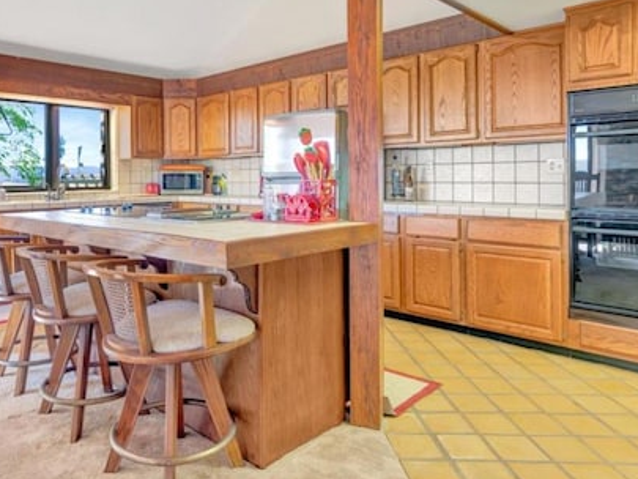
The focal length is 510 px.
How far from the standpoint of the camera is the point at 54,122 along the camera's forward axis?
16.5 feet

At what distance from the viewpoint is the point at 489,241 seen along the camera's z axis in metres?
3.62

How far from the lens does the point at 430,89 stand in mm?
4023

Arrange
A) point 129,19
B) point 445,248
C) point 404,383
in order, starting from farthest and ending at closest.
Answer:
1. point 129,19
2. point 445,248
3. point 404,383

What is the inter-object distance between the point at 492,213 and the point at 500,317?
70cm

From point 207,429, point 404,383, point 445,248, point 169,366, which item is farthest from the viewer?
point 445,248

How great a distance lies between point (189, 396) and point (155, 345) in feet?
2.14

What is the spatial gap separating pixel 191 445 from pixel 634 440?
184cm

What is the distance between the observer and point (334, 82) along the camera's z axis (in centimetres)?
464

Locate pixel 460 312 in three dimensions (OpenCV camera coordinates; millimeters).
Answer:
(972, 508, 3801)

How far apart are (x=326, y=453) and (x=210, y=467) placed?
47cm

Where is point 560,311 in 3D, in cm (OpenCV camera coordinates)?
(146, 43, 341)

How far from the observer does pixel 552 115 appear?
355 centimetres

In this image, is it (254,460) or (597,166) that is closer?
(254,460)

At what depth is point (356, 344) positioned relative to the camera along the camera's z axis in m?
2.32

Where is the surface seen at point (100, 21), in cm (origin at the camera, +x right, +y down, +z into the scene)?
(-202, -202, 438)

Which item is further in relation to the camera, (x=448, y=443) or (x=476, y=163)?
(x=476, y=163)

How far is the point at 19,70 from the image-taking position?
442cm

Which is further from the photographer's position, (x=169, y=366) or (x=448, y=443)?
(x=448, y=443)

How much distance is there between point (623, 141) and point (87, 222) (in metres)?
2.96

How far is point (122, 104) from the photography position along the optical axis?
5.35 m

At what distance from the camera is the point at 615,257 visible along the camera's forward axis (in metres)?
3.23

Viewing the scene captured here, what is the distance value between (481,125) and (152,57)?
3463 millimetres
